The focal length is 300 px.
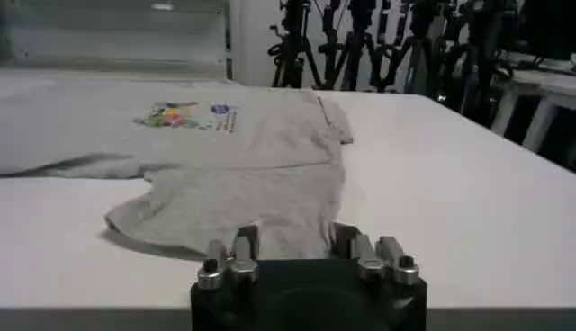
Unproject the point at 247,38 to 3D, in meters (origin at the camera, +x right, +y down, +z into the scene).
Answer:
(-0.213, -0.649, 1.451)

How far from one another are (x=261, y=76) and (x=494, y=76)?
1041 mm

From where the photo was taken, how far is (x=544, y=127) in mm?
1060

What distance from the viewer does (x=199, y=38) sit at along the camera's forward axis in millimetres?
1293

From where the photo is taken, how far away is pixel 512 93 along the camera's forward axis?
4.034 ft

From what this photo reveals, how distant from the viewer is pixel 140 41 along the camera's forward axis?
1.272m

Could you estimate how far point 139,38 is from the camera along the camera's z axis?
126.4cm

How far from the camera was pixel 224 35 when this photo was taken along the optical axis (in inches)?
51.17

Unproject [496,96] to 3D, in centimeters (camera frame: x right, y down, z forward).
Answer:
(86.8, -31.6, 125.1)

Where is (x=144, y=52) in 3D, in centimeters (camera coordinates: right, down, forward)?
(-64.7, -52.1, 129.9)

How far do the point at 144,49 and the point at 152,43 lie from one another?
43mm

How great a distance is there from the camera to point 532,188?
28.4cm

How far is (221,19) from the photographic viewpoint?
127.3 centimetres

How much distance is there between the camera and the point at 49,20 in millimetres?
1196
